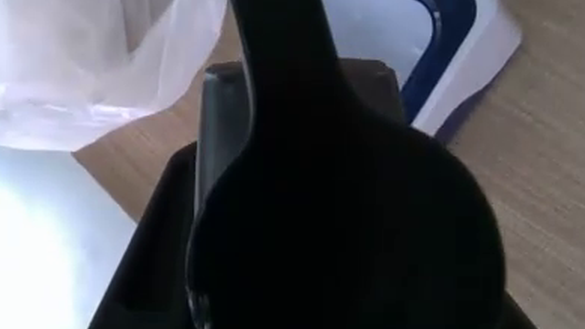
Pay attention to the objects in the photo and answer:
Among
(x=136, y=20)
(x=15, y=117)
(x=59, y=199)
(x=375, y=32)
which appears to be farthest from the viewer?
(x=59, y=199)

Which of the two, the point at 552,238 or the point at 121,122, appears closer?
the point at 552,238

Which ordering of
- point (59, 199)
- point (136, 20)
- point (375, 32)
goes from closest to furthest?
point (375, 32) < point (136, 20) < point (59, 199)

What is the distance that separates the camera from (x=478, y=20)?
0.18m

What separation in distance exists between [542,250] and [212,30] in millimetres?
191

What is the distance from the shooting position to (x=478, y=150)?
0.794 ft

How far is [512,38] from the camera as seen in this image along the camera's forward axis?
215 millimetres

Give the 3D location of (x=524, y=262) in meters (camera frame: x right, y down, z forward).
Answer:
(0.104, 0.044, 0.231)

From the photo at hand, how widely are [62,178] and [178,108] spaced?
1.36 meters

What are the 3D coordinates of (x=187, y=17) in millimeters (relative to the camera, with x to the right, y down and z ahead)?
(-55, -77, 254)

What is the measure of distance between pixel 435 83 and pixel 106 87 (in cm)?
21.3

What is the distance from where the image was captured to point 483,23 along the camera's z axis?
0.587 feet

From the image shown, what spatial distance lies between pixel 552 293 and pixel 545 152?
0.06 meters

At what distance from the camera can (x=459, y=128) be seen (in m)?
0.25

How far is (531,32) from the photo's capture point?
0.23 meters

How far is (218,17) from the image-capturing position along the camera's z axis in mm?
259

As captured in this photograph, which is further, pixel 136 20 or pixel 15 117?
pixel 136 20

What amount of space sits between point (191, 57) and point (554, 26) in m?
0.17

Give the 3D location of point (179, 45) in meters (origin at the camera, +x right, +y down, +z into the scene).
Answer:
(-0.060, -0.063, 0.256)

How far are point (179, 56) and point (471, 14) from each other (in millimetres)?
145

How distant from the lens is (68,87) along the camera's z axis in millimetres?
310

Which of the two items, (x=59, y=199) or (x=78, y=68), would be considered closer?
(x=78, y=68)

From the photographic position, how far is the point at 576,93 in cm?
22.5
